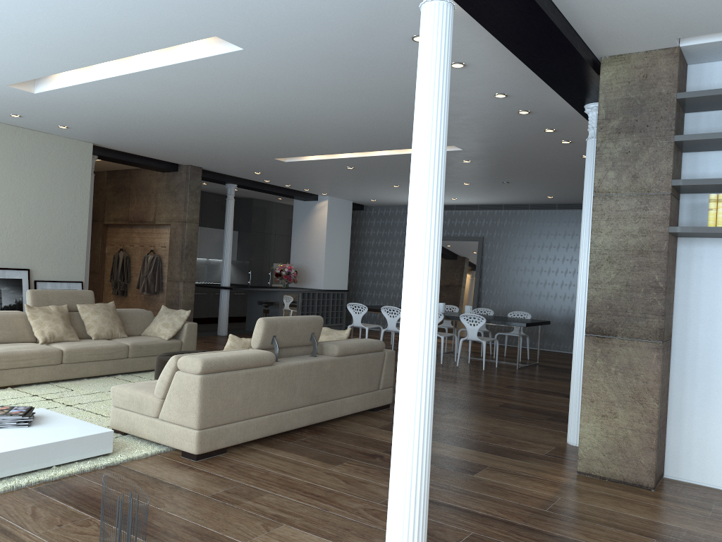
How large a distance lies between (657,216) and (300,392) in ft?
9.78

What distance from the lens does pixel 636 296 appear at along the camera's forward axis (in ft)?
14.1

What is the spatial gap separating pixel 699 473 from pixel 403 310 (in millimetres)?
2949

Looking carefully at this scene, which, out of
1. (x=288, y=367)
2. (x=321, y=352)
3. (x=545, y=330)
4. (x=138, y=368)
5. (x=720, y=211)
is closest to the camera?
(x=720, y=211)

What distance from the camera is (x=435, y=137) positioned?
9.30 feet

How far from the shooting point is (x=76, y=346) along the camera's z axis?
672 centimetres

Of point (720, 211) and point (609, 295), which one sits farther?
point (609, 295)

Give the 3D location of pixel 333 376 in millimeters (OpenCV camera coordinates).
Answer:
(-244, 923, 5472)

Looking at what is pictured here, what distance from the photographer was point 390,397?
6.29 meters

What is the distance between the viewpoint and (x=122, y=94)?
628 centimetres

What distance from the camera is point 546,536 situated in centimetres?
335

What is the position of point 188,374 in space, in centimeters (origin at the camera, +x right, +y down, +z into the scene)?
(-119, 71, 431)

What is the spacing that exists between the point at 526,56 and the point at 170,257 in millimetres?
7925

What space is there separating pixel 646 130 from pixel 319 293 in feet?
33.1

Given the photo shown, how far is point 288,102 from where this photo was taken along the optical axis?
6227mm

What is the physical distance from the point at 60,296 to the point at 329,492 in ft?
15.9

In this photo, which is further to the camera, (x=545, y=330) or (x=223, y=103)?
(x=545, y=330)

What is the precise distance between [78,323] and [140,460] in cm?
361

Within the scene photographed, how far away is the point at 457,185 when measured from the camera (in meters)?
11.0

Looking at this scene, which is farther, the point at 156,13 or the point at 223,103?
the point at 223,103

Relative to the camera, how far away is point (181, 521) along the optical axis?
325 centimetres

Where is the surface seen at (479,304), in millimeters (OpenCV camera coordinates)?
(2585, 729, 13604)

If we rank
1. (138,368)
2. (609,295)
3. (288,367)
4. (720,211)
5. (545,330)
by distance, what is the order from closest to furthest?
1. (720,211)
2. (609,295)
3. (288,367)
4. (138,368)
5. (545,330)
